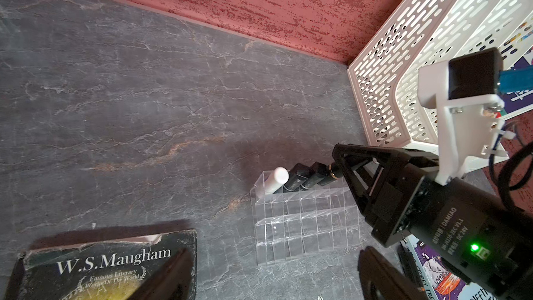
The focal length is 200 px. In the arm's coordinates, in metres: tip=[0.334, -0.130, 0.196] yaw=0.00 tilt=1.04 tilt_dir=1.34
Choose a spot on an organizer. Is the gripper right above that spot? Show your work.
Organizer: at (304, 229)
Spot straight below the gripper: (222, 264)
Offset right in the image ~ 0.116 m
Offset up in the image ~ 0.044 m
Image right, in the arm's axes = (cos(yaw), sin(yaw)) = (cos(0.00), sin(0.00)) = (1.000, 0.000)
Image up, in the arm's axes = (-sin(yaw), cos(yaw)) = (0.000, 1.000)
Move = offset right * image right + offset up * image up = 0.116 * (1.000, 0.000) + 0.044 * (0.000, 1.000) = (0.116, 0.044) m
Target = tip + move = (0.334, -0.130) + (0.116, 0.044) = (0.450, -0.086) m
Distance to move = sqrt(0.116**2 + 0.044**2) = 0.124 m
Lined up (within 0.02 m)? 0.124 >= 0.02, so no
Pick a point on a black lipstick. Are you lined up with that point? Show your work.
Black lipstick: at (325, 180)
Spot straight below the gripper: (222, 264)
Offset right in the image ~ 0.106 m
Offset up in the image ~ 0.086 m
Image right, in the arm's axes = (cos(yaw), sin(yaw)) = (cos(0.00), sin(0.00)) = (1.000, 0.000)
Image up, in the arm's axes = (-sin(yaw), cos(yaw)) = (0.000, 1.000)
Move = offset right * image right + offset up * image up = 0.106 * (1.000, 0.000) + 0.086 * (0.000, 1.000) = (0.106, 0.086) m
Target = tip + move = (0.334, -0.130) + (0.106, 0.086) = (0.440, -0.044) m
Distance to move = sqrt(0.106**2 + 0.086**2) = 0.136 m
Lined up (within 0.02 m)? 0.136 >= 0.02, so no
